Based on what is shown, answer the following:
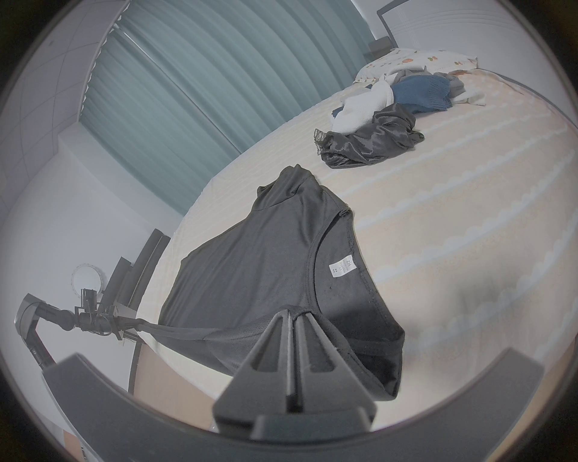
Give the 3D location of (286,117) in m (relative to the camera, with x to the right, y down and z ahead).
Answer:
(-0.023, -1.088, 1.298)

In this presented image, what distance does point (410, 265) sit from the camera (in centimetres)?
13.8

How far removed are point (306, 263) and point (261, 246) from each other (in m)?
0.111

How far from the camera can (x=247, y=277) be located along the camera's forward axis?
0.890 feet

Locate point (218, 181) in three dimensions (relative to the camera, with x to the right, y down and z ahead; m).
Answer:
(-0.543, -0.387, 1.123)

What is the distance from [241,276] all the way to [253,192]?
31.1cm

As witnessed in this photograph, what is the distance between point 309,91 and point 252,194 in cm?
131.6

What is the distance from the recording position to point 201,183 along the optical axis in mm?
1910

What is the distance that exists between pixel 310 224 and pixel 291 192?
0.109 meters

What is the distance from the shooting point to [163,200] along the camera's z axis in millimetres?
2120

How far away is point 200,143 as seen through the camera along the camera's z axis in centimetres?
148.9

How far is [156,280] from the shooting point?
0.685 m

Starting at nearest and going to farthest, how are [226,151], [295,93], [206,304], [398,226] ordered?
[398,226]
[206,304]
[295,93]
[226,151]

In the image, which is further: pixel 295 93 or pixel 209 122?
pixel 209 122

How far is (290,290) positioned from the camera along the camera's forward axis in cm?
20.4

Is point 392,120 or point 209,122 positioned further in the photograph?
point 209,122

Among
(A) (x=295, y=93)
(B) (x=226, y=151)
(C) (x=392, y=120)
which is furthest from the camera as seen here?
(B) (x=226, y=151)

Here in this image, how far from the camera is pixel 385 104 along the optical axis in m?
0.227

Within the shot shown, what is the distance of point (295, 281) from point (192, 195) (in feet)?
7.995

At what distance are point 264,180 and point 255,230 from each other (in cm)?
23.9

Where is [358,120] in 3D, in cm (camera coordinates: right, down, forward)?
(14.2, -22.6, 26.2)

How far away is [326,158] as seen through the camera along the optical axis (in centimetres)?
31.8

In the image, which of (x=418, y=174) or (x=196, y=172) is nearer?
(x=418, y=174)
